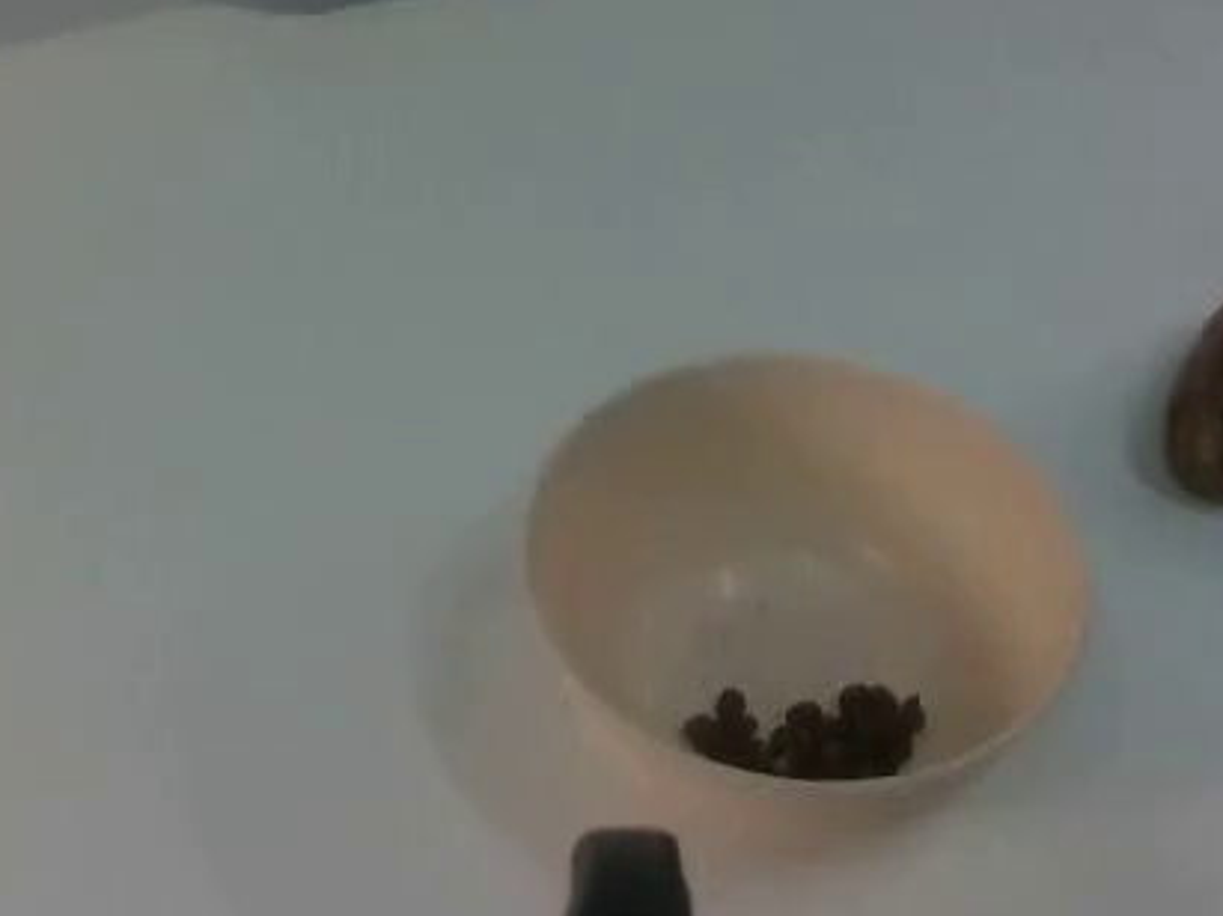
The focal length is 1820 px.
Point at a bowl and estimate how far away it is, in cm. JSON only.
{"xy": [781, 530], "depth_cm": 54.1}
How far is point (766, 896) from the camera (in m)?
0.481
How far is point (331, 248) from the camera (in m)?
0.666
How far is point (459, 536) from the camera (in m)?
0.567
